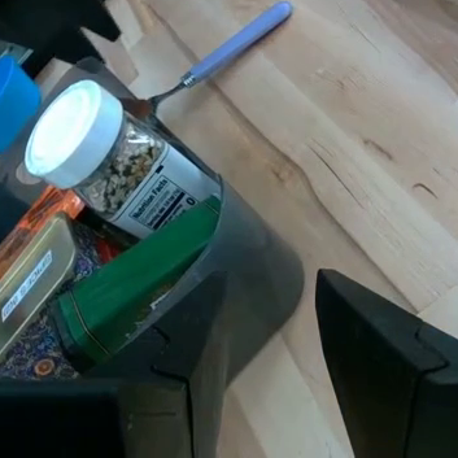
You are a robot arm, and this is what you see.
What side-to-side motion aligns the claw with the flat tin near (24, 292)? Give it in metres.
0.106 m left
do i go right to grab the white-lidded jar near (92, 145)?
no
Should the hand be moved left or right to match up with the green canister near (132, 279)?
left
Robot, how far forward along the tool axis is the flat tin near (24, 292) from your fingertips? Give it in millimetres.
about 65 mm
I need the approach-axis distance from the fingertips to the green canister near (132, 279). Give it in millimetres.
about 43 mm
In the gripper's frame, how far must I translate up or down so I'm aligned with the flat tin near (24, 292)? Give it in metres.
0.037 m down
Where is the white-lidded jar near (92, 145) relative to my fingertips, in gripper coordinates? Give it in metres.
0.067 m left, 0.027 m up, 0.065 m forward
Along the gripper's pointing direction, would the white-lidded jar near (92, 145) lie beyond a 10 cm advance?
no
